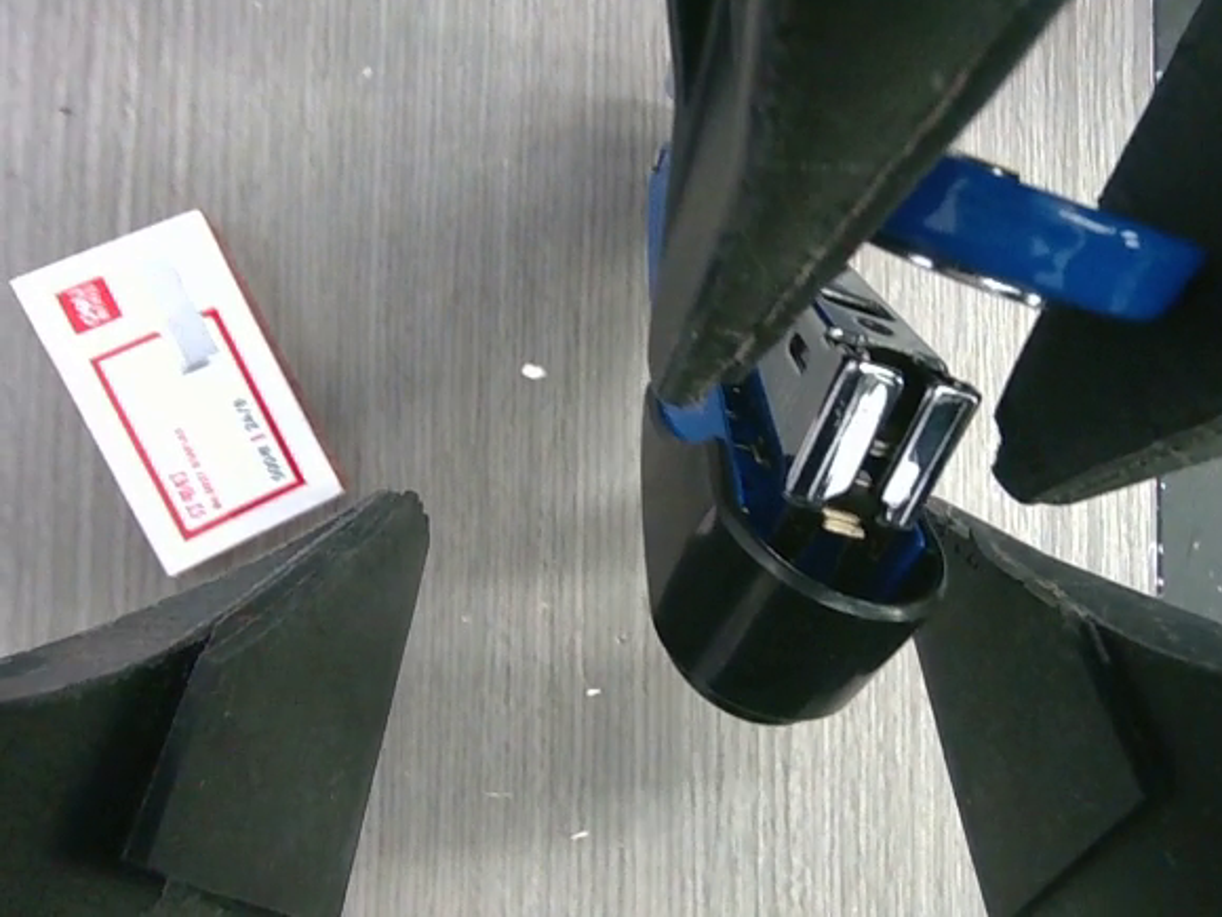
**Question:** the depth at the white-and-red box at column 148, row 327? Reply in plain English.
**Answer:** I'd estimate 6.8 inches.

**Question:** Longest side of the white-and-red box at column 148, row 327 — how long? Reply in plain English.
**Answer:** 2.7 inches, roughly.

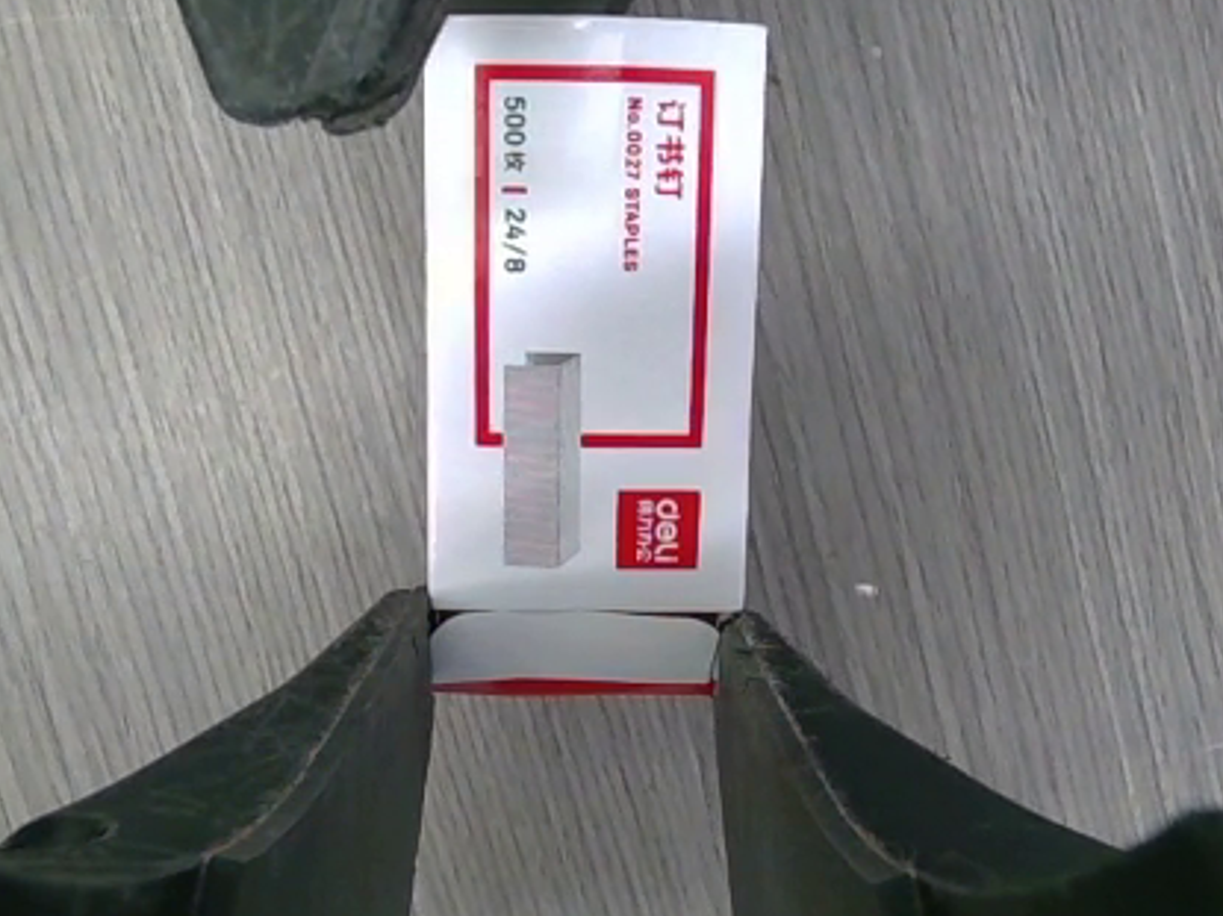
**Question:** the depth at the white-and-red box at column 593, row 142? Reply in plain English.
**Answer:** I'd estimate 5.0 inches.

